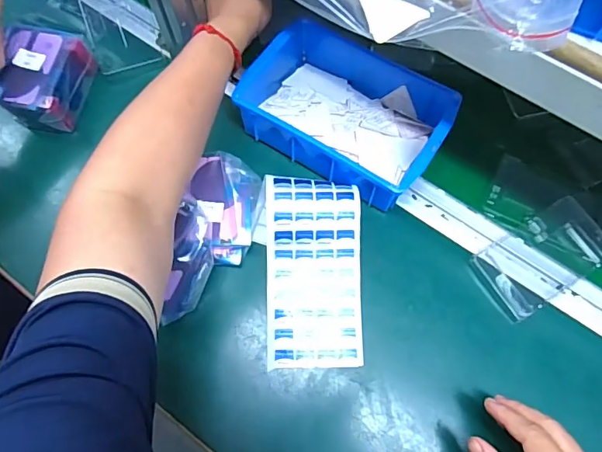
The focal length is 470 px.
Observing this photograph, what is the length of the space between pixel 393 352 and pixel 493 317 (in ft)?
0.336

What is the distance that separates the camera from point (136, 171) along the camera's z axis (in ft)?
1.161

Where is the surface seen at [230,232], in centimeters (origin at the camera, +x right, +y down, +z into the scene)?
(-6.9, 0.7, 46.2)

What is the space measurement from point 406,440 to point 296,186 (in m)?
0.252

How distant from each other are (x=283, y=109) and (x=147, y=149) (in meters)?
0.188

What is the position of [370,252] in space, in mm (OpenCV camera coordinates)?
(69, 27, 465)

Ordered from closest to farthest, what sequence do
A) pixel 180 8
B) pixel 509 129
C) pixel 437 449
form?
pixel 437 449
pixel 180 8
pixel 509 129

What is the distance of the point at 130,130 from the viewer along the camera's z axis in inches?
14.24

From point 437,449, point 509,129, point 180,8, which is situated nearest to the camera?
point 437,449

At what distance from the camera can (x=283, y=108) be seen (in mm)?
509

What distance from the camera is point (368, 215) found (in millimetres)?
478

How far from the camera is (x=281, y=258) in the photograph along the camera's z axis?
452mm

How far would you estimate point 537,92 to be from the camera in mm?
328

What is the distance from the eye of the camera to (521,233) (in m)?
0.490

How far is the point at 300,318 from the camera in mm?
448

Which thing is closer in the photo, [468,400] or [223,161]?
[468,400]

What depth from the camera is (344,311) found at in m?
0.450

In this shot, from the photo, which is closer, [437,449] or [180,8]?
[437,449]

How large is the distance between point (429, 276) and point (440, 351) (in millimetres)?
72

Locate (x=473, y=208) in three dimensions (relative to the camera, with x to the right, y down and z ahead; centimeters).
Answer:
(18.1, -1.8, 48.9)

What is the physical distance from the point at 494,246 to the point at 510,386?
134 mm

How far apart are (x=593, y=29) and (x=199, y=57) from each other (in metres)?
0.300

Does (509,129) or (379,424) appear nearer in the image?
(379,424)
